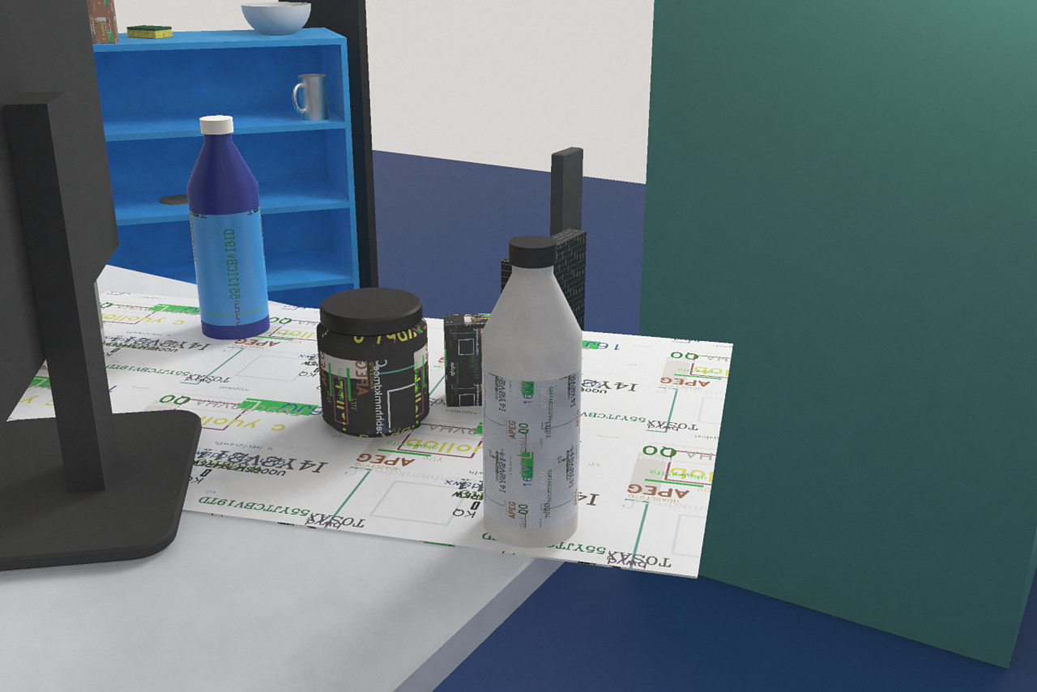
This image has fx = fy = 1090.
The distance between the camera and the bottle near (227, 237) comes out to 104.2 cm.
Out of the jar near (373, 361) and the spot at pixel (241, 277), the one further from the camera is the spot at pixel (241, 277).
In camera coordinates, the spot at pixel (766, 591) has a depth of 216.9 cm.
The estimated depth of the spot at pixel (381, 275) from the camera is 416.6 cm.
